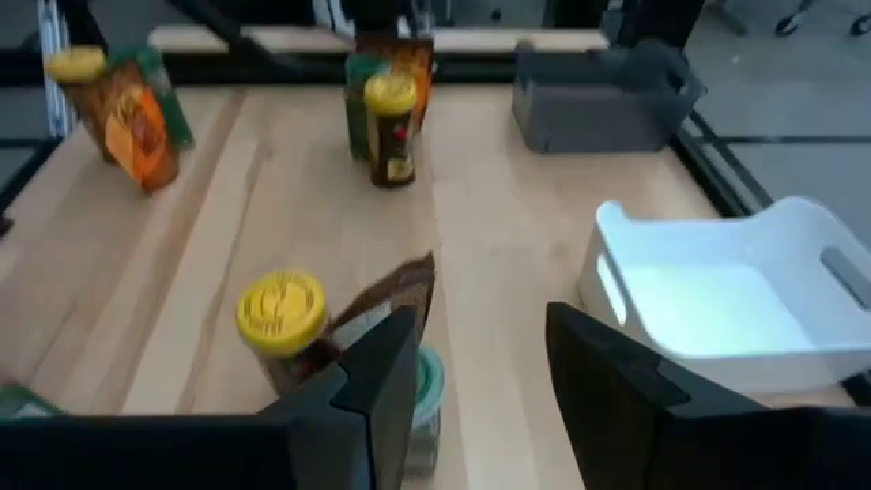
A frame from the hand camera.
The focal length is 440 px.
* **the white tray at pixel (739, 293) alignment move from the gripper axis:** 10.1 inches right / 4.7 inches down
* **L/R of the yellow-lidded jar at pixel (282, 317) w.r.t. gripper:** left
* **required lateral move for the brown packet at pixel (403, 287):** left
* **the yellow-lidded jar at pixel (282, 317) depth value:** 9.3 inches
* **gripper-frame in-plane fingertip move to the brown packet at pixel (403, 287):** 1.2 inches left / 2.1 inches down
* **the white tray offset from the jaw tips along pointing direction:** 10.0 inches
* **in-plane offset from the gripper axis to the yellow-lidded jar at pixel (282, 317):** 3.7 inches left / 2.5 inches down
